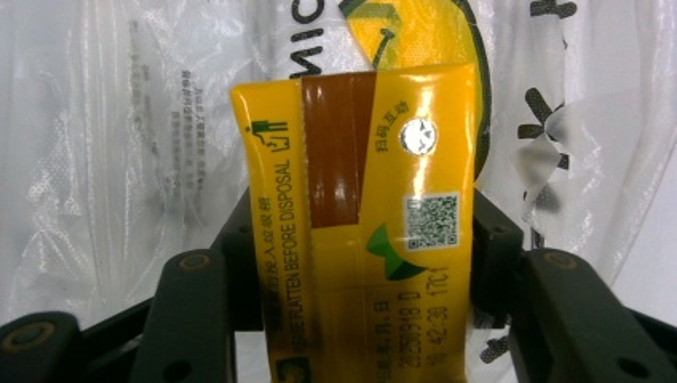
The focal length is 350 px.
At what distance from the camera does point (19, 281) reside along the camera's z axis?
0.157m

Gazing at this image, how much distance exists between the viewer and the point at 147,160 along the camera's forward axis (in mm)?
154

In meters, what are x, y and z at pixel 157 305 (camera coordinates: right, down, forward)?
(-0.031, 0.019, 0.058)

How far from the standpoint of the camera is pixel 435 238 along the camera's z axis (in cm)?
6.9

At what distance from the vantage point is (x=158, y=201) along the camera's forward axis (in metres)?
0.158

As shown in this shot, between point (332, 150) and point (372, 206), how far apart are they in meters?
0.013

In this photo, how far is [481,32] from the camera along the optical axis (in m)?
0.152

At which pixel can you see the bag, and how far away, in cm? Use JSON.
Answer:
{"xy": [120, 160], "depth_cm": 15.3}

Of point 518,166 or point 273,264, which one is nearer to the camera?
point 273,264

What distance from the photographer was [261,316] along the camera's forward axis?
0.077 metres

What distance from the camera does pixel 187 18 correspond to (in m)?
0.147

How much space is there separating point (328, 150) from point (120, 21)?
0.135 meters

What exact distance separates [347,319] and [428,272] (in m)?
0.020

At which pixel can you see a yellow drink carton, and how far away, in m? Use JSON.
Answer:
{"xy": [360, 184], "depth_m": 0.065}

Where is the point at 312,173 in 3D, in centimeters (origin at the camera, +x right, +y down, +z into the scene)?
(-0.5, -0.3, 6.5)

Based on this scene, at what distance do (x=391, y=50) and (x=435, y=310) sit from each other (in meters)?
0.118

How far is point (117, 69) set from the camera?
0.481ft

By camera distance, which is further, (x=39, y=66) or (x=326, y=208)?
(x=39, y=66)
